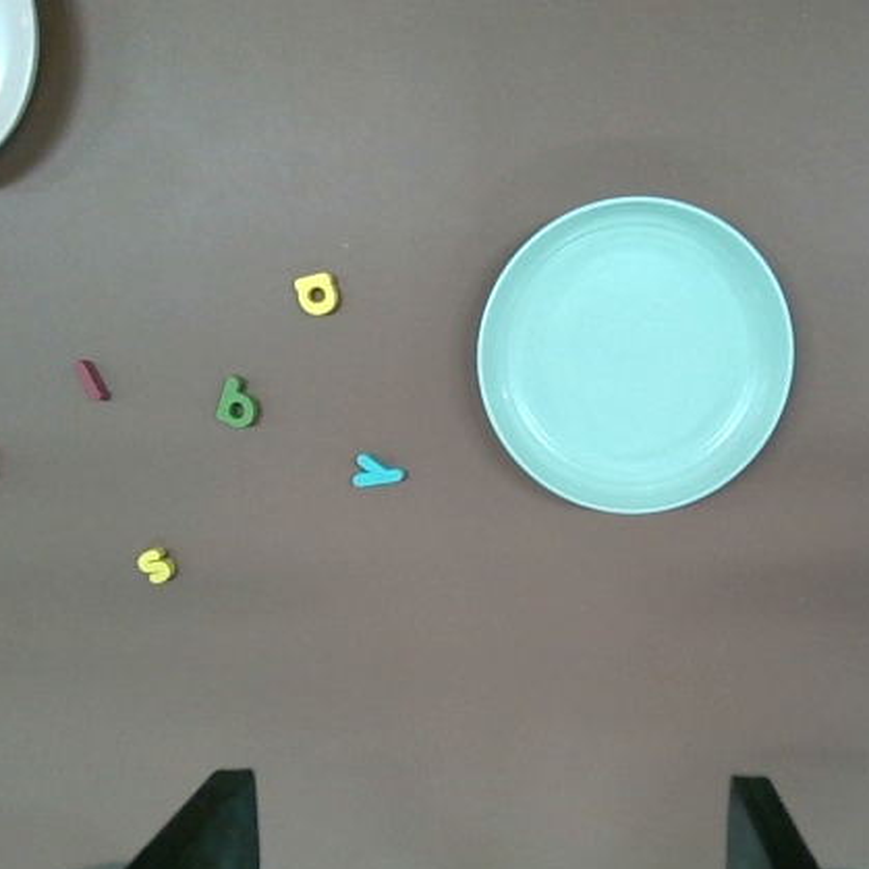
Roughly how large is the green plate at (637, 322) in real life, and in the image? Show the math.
Real size ≈ 19.9 cm
Edge pixels: (605, 508), (666, 199)
Size in the image = √((666 − 605)² + (508 − 199)²) = 315 px
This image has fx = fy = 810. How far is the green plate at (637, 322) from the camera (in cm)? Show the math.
Depth = focal length × real size ÷ size in the image = 810 × 19.9 ÷ 315 = 51.2 cm
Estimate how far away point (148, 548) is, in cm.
58.5
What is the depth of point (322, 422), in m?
0.553
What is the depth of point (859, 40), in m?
0.474
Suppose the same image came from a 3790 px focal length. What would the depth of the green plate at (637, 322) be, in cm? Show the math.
Depth = focal length × real size ÷ size in the image = 3790 × 19.9 ÷ 315 = 239.4 cm
